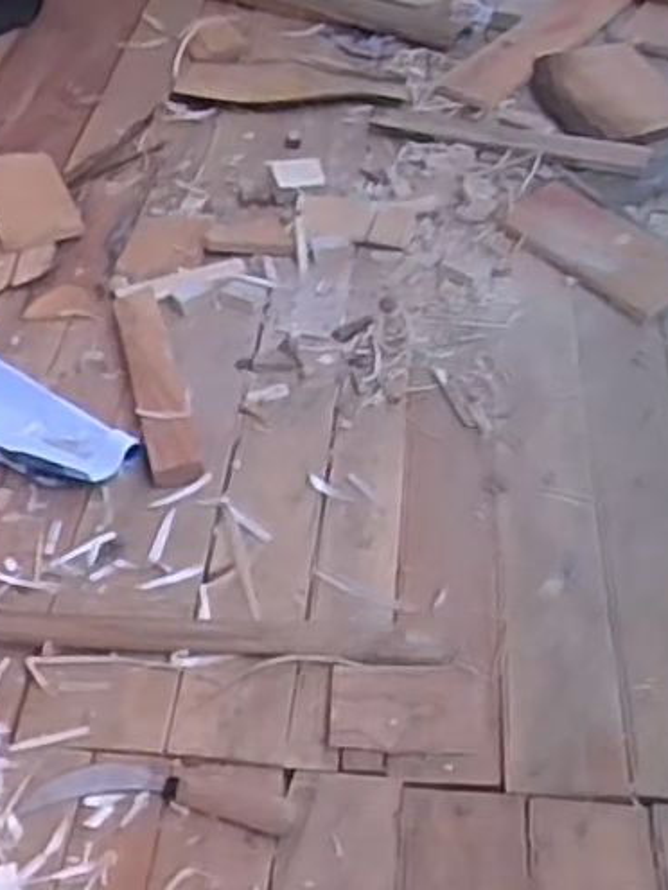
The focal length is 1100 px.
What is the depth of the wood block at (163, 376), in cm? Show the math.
Edge pixels: (135, 289), (183, 485)
Physical size ≈ 20.9 cm
Apparent size = √((183 − 135)² + (485 − 289)²) = 202 px
Distance = focal length × physical size / apparent size = 1100 × 20.9 / 202 = 113.8 cm
